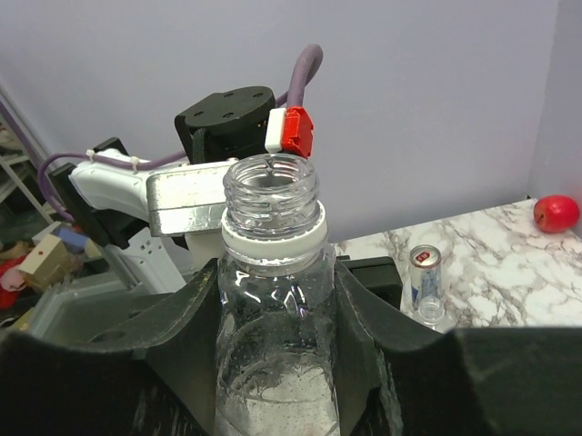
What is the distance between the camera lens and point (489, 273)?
714mm

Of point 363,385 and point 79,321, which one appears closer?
point 363,385

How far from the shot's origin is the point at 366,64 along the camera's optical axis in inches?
26.99

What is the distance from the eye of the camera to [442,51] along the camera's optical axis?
680 millimetres

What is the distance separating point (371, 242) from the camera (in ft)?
2.85

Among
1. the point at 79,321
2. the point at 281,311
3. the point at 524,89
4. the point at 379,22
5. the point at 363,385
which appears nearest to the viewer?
the point at 363,385

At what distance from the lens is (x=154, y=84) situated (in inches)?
26.80

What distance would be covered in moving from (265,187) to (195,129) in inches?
4.21

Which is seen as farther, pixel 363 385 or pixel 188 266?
pixel 188 266

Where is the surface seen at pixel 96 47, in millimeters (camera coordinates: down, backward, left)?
(-310, -634, 353)

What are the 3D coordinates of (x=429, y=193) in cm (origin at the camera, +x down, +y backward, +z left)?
(-6.4, -87.7, -33.5)

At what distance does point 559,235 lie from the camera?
0.75 metres

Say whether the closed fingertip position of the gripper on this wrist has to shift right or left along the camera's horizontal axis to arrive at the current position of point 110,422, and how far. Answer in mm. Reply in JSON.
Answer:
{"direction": "left", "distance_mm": 23}

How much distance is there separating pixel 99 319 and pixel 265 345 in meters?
0.93

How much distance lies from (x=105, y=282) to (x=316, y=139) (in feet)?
2.35

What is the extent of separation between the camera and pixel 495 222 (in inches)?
32.30

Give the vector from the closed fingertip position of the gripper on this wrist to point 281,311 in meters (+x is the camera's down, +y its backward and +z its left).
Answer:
(0.010, 0.032, -0.002)

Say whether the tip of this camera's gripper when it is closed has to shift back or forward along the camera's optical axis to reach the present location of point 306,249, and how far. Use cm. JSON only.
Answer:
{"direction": "back", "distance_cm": 3.4}

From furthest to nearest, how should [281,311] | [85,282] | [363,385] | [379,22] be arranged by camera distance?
[85,282] → [379,22] → [281,311] → [363,385]

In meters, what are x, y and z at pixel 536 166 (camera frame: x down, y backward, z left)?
(-0.125, -0.828, -0.571)

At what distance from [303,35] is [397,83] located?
0.21 metres

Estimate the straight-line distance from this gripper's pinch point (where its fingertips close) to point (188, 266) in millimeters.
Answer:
858

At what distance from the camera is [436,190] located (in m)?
0.87

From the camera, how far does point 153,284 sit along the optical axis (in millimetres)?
534

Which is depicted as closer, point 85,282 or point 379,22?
point 379,22

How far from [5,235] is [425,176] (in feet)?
10.94

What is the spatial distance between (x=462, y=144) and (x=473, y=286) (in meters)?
0.32
